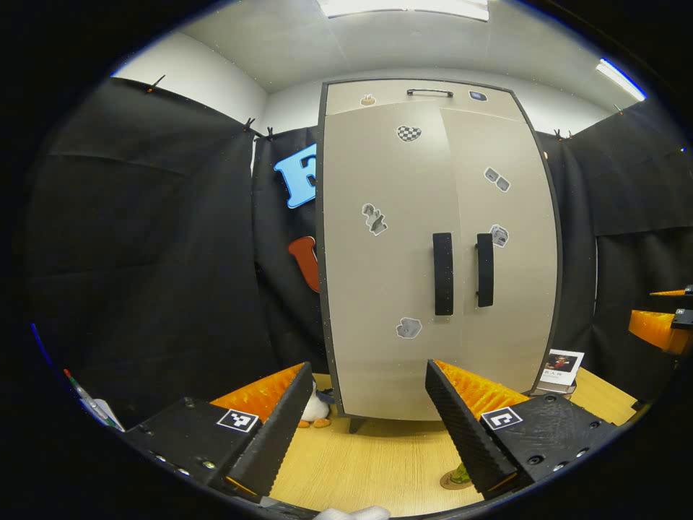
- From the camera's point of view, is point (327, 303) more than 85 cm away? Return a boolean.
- False
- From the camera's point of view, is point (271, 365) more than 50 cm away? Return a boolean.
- True
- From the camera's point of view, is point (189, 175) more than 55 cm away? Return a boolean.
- True
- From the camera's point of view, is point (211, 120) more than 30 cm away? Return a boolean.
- True
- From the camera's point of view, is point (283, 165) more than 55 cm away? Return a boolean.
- True
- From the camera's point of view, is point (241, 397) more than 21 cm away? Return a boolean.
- False
